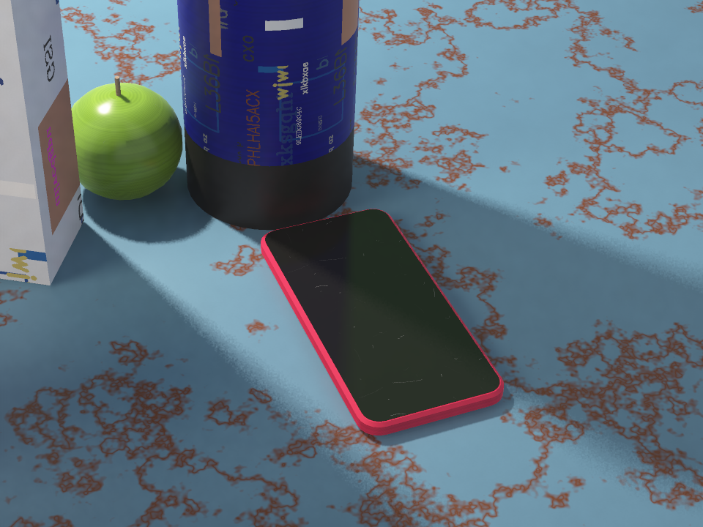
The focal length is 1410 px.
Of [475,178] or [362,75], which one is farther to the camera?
[362,75]

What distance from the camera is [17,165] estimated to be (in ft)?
2.083

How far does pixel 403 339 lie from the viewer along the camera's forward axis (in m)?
0.646

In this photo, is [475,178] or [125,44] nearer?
[475,178]

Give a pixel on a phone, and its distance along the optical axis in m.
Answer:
[380, 322], 0.654 m

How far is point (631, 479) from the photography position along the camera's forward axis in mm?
595

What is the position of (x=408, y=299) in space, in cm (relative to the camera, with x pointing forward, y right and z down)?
(66.7, 2.7, 1.7)

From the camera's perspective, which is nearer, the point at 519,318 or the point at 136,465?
the point at 136,465

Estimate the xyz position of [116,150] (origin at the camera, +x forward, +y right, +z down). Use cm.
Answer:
(69.6, -11.6, -5.6)

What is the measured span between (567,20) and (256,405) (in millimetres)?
391

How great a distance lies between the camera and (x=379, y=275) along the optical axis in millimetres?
680

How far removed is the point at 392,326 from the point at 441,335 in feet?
0.075

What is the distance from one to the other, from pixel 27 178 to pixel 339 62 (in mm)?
157

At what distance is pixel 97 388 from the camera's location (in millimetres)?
627

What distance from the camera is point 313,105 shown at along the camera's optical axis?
67.8 centimetres

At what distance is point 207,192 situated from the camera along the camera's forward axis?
0.718 m

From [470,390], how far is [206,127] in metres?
0.188

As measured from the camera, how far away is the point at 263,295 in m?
0.679
